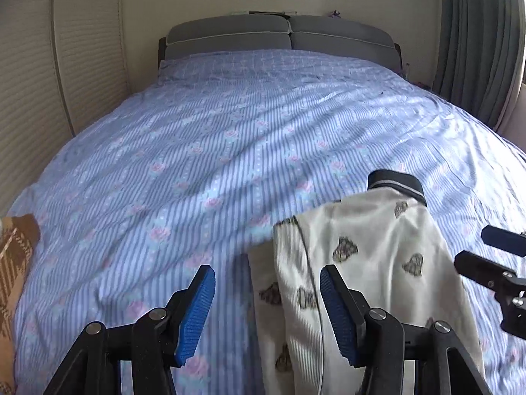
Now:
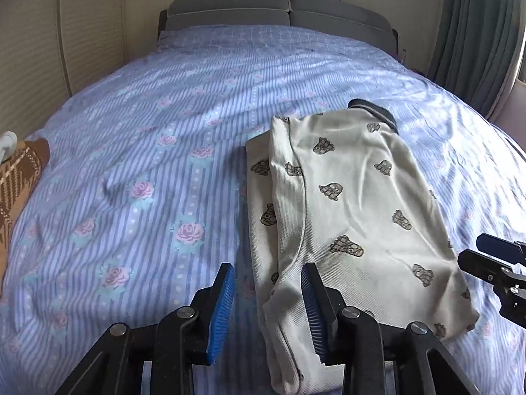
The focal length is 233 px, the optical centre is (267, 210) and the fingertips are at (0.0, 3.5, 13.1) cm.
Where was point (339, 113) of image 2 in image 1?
[360, 197]
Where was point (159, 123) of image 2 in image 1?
[151, 199]
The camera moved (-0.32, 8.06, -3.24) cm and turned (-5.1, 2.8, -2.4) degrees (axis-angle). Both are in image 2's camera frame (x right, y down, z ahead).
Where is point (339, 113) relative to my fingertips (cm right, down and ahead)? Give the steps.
In image 1: (360, 197)
Lens distortion: too large to triangulate
Depth ≈ 22.7 cm
Right of the camera ≈ 7.9 cm
Down from the camera ≈ -10.5 cm
From the fingertips = (right, down, depth) − fingertips = (7.9, -10.5, 22.7) − (0.0, 3.5, 13.1) = (7.9, -14.0, 9.6) cm
Would closing now pinch that exact spot? no
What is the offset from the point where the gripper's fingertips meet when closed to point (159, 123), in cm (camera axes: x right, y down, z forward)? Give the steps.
In image 1: (151, 199)
Lens distortion: too large to triangulate
Depth ≈ 27.9 cm
Right of the camera ≈ -14.8 cm
Down from the camera ≈ -12.0 cm
From the fingertips = (right, down, depth) − fingertips = (-14.8, -12.0, 27.9) − (0.0, 3.5, 13.1) = (-14.8, -15.5, 14.8) cm
Would closing now pinch that exact spot? no
